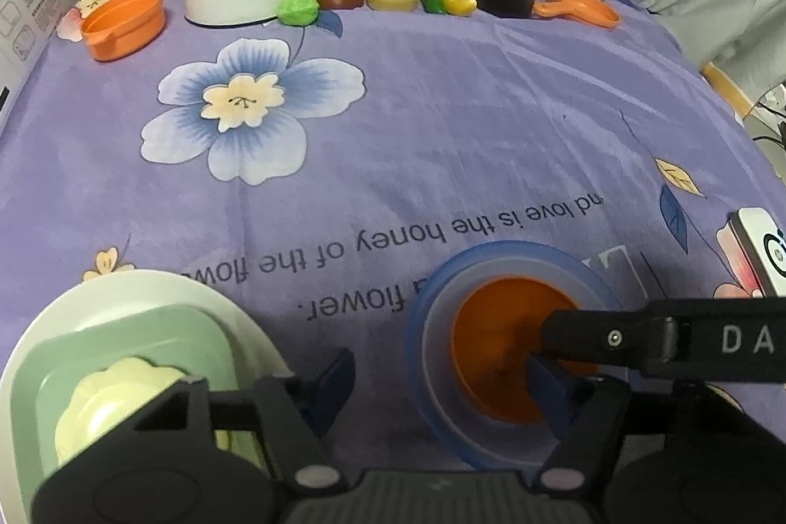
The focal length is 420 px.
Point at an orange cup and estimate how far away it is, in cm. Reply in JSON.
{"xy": [495, 332], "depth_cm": 15.3}
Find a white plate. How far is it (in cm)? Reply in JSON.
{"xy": [112, 296], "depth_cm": 16.0}
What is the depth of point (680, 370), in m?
0.09
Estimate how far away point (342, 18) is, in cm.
33.7
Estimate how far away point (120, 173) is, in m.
0.21
